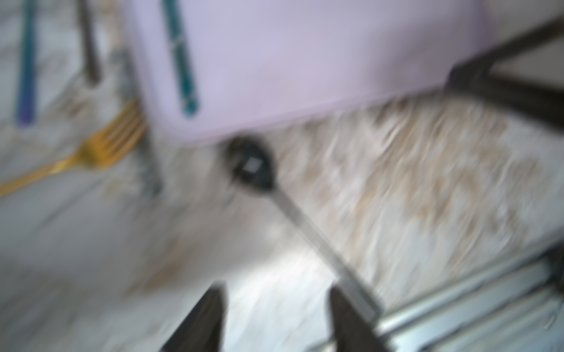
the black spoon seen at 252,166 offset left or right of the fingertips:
Left: 0.9 inches.
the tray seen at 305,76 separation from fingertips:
7.2 inches.
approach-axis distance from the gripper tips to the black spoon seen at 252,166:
3.8 inches.
